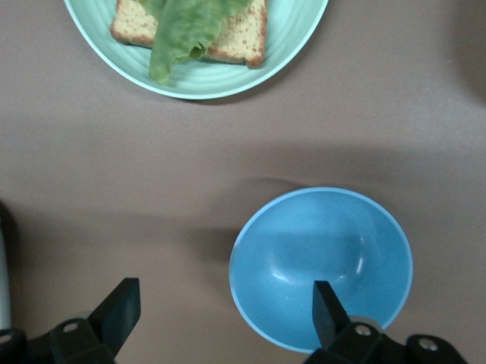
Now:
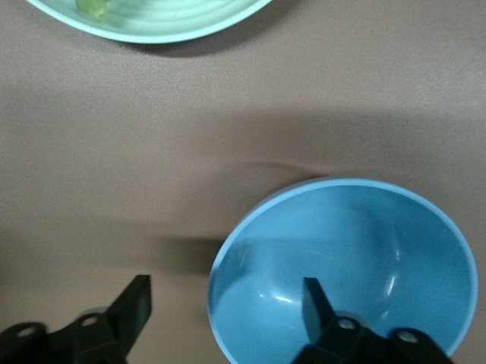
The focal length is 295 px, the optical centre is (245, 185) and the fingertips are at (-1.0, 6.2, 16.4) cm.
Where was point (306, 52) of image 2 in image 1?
[297, 103]
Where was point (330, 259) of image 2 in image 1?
[316, 248]
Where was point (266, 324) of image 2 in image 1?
[269, 295]
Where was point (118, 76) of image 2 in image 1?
[167, 117]
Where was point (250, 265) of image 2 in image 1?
[258, 252]
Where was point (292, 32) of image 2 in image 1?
[288, 90]
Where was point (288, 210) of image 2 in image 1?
[286, 211]
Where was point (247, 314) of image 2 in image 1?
[255, 286]
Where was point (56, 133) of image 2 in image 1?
[120, 155]
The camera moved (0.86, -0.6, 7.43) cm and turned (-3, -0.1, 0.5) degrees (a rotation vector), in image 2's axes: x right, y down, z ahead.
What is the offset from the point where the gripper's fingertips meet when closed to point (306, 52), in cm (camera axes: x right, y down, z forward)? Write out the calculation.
In image 1: (297, 103)
Lens distortion: small
Corrected for the turn = (297, 103) rotated by (3, 0.1, -0.5) degrees = (298, 86)
Disparity in y = 86 - 52 = 34 px
Pixels from centre = 86 - 185 = -99 px
Depth = (focal length × move down - pixels from centre × move ahead) / disparity = (295 × (-0.6) - (-99) × 7.43) / 34 = (-177 - (-735.57)) / 34 = 558.57 / 34 = 16.4 cm
Right of the camera = (x - centre x) × depth / focal length = (306 - 245) × 16.4 / 295 = 3.4 cm
Down from the camera = (y - centre y) × depth / focal length = (52 - 185) × 16.4 / 295 = -7.4 cm
Offset = (right, down, depth) - fingertips = (3.4, -7.4, 16.4) - (-1.0, 6.2, 16.4) = (4.4, -13.6, 0.0) cm
Between the fingers? no
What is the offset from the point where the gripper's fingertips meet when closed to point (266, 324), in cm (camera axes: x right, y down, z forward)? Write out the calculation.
In image 1: (269, 295)
Lens distortion: small
Corrected for the turn = (269, 295) rotated by (3, 0.1, -0.5) degrees = (270, 278)
Disparity in y = 278 - 324 = -46 px
Pixels from centre = 278 - 185 = 93 px
Depth = (focal length × move down - pixels from centre × move ahead) / disparity = (295 × (-0.6) - 93 × 7.43) / (-46) = (-177 - 690.99) / (-46) = -867.99 / (-46) = 18.9 cm
Right of the camera = (x - centre x) × depth / focal length = (266 - 245) × 18.9 / 295 = 1.3 cm
Down from the camera = (y - centre y) × depth / focal length = (324 - 185) × 18.9 / 295 = 8.9 cm
Offset = (right, down, depth) - fingertips = (1.3, 8.9, 18.9) - (-1.0, 6.2, 16.4) = (2.3, 2.7, 2.5) cm
Between the fingers? no
